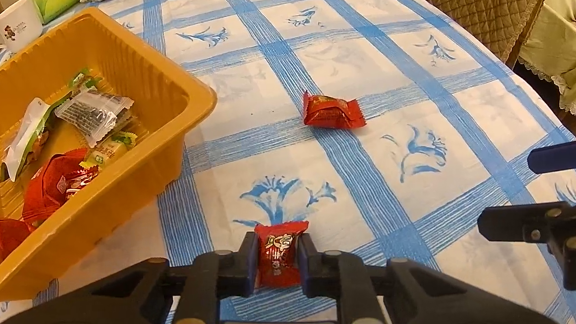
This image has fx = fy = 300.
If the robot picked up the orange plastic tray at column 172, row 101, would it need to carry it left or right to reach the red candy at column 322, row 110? right
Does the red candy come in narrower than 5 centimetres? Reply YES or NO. YES
